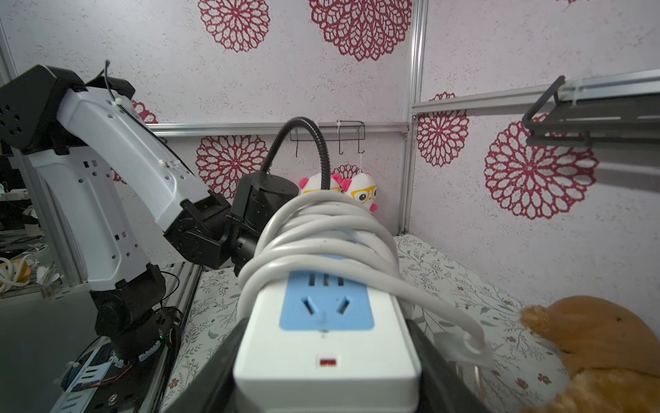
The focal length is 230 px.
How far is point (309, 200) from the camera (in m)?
0.117
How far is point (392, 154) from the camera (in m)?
0.851
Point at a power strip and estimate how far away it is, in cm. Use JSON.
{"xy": [326, 356], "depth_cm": 6.8}
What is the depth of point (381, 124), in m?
0.785
